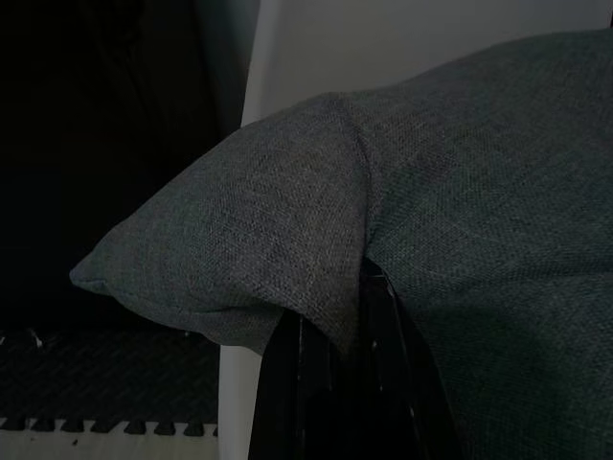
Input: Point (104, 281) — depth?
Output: approximately 133 mm
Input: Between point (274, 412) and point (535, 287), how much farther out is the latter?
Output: approximately 32 mm
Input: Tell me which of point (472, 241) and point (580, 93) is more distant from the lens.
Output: point (580, 93)
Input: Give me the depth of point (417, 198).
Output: approximately 109 mm
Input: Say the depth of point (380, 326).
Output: approximately 74 mm
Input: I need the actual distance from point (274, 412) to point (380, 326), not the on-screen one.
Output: approximately 25 mm
